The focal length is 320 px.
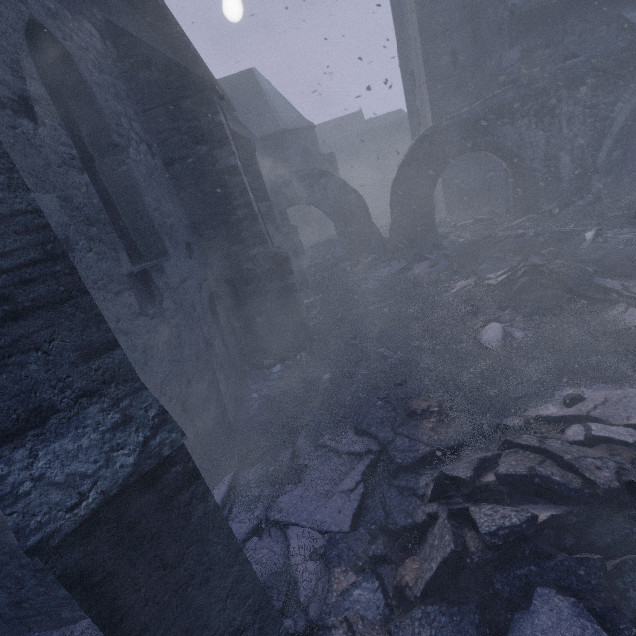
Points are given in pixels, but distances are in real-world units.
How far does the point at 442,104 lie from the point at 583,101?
22.5 ft

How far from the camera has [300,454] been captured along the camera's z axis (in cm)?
390

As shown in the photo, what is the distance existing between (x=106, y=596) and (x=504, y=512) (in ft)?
7.35

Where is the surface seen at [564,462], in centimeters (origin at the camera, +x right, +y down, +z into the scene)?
(178, 104, 229)

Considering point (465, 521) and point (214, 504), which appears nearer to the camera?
point (214, 504)

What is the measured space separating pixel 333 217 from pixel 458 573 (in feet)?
38.5

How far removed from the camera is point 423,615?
194 centimetres

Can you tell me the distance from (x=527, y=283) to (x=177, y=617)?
6272mm

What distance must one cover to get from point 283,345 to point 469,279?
14.6 ft

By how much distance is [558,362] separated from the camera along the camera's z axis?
401cm

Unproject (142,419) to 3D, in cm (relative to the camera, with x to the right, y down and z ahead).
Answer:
(-80, 46, 145)

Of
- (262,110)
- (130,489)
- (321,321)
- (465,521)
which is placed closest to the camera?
(130,489)

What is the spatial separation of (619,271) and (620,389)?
12.0 feet

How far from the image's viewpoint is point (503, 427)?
10.5ft

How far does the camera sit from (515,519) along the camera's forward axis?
199 centimetres

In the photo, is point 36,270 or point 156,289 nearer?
point 36,270

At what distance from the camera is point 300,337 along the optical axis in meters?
6.63

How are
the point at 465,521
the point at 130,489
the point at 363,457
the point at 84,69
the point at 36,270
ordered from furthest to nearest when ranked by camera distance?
the point at 84,69
the point at 363,457
the point at 465,521
the point at 130,489
the point at 36,270

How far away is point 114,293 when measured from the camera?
3.28 metres

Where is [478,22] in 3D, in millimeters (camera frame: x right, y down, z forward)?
(7050, -12987, 13969)

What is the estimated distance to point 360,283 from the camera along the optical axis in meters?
9.22

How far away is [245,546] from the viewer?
2979 mm

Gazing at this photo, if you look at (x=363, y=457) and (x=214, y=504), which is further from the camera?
(x=363, y=457)
